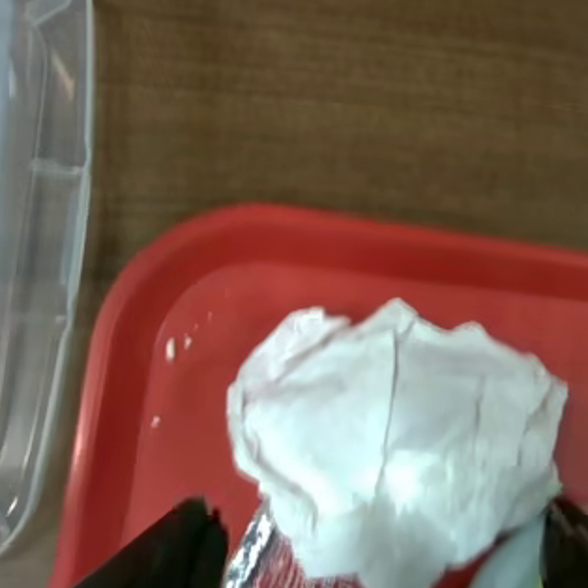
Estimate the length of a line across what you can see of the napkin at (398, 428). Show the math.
Physical size ≈ 8.3 cm
Opposite edges: (315, 309), (484, 550)
Size in pixels = sqrt((484 - 315)^2 + (550 - 309)^2) = 294 px
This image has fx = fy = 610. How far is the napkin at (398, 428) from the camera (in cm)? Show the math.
Depth = focal length * physical size / size in pixels = 610 * 8.3 / 294 = 17.2 cm
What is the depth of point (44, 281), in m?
0.18
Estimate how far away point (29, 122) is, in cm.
18.7
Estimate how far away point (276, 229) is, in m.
0.19
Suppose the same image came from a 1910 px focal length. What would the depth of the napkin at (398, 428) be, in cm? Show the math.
Depth = focal length * physical size / size in pixels = 1910 * 8.3 / 294 = 53.9 cm
